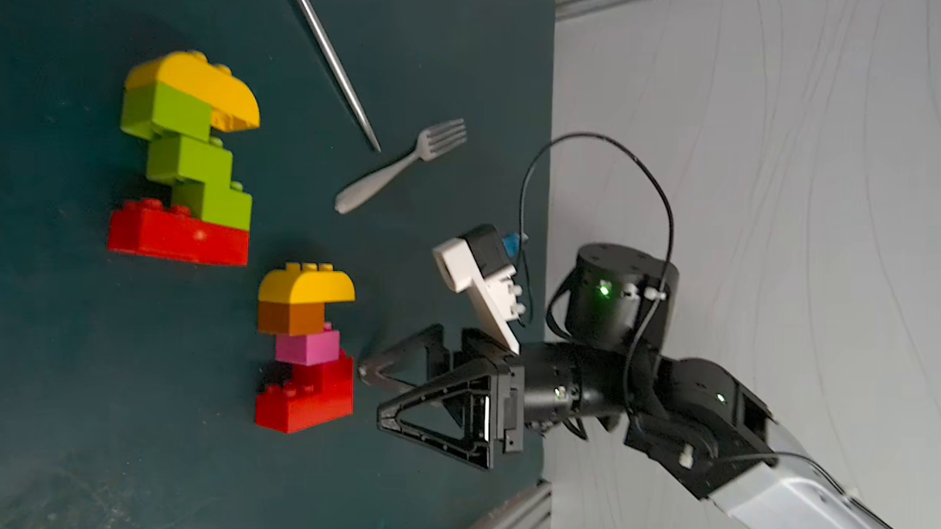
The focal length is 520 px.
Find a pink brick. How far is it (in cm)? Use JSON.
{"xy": [300, 349], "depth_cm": 34.3}
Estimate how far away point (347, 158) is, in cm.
42.0
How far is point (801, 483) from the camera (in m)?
0.332
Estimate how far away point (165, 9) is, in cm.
29.0
